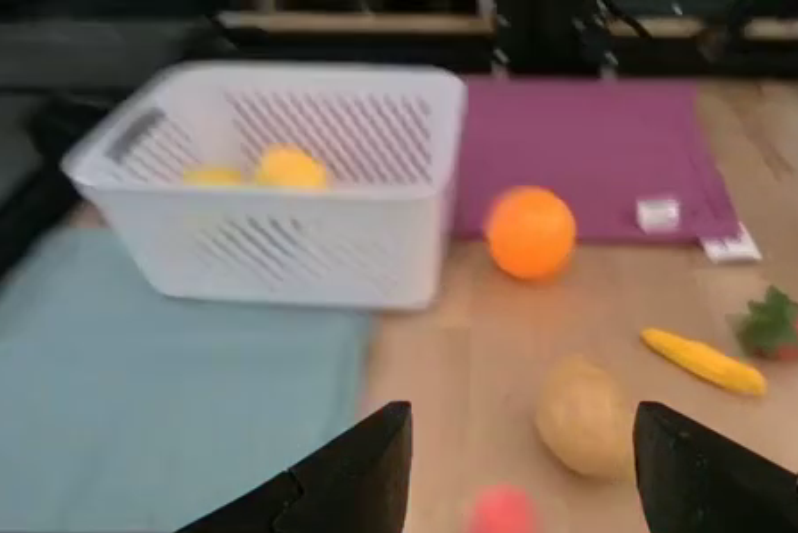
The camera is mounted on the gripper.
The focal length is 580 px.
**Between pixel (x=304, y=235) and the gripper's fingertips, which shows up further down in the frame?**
the gripper's fingertips

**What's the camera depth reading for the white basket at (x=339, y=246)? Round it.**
30cm

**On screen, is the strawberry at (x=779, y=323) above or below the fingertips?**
above

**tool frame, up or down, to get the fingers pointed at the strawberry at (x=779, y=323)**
down

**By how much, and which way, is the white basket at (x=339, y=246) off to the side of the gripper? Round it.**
left: 8cm

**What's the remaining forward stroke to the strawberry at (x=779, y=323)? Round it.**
18cm

